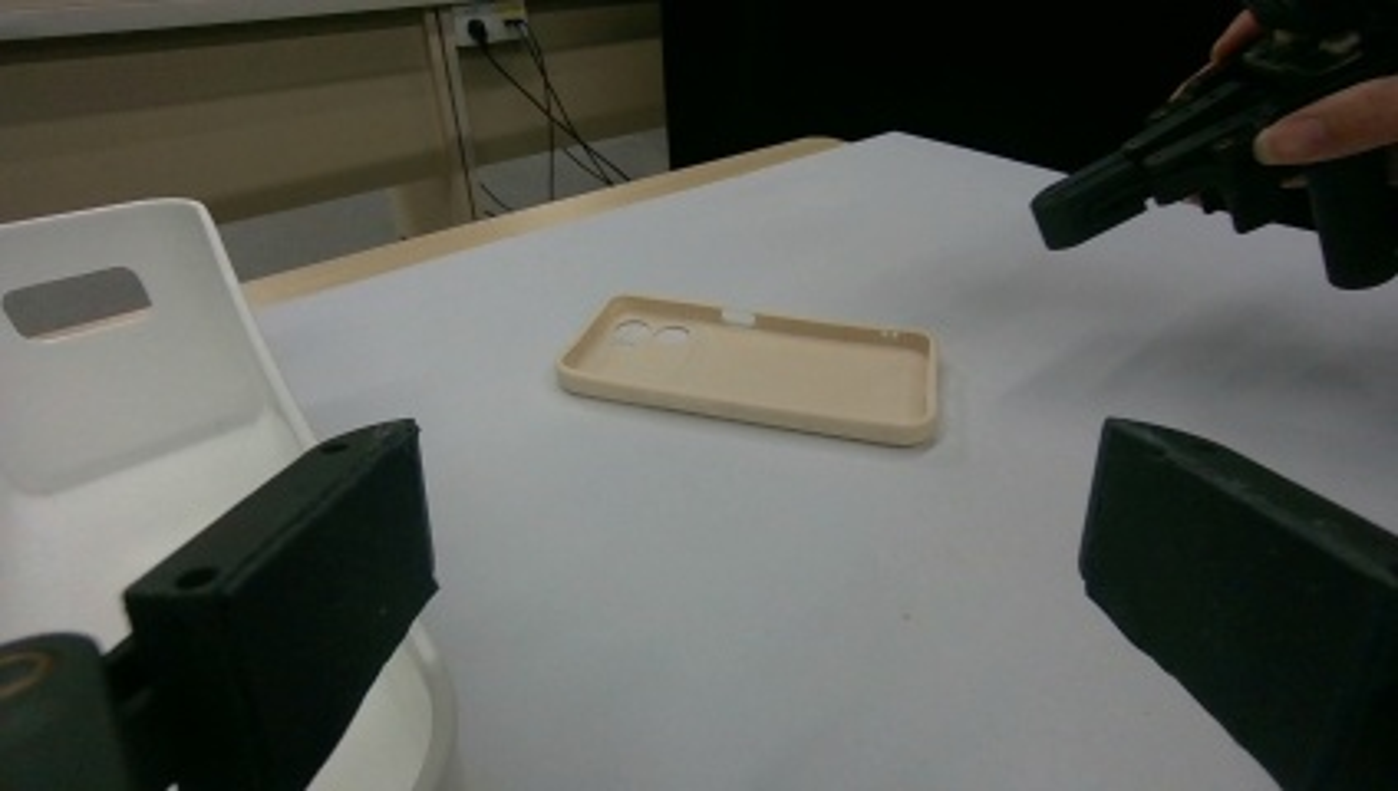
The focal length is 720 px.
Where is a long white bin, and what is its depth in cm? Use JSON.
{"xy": [133, 380], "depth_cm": 27.9}
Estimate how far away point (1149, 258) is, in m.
0.453
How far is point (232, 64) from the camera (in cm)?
134.6
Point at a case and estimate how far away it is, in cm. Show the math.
Position in the image: (759, 364)
Endpoints: (570, 345), (937, 392)
Size in pixels = √((937 − 570)² + (392 − 345)²) = 370 px
Real size ≈ 17.5 cm
Distance from the camera = focal length × real size ÷ size in pixels = 720 × 17.5 ÷ 370 = 34.1 cm
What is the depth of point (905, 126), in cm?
128.2
